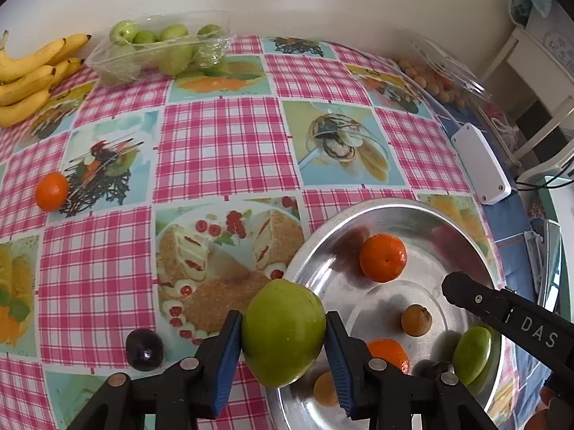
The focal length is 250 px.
**Question:** Which lies at the greater depth: the dark cherry near <144, 347> or the orange near <382, 254>?
**Answer:** the orange

**Question:** I'd like to know which is nearer the camera: the green mango near <472, 352> or the green apple near <283, 323>.
**Answer:** the green apple

**Question:** Determine the physical width of the green apple near <283, 323>.
**Answer:** 36 millimeters

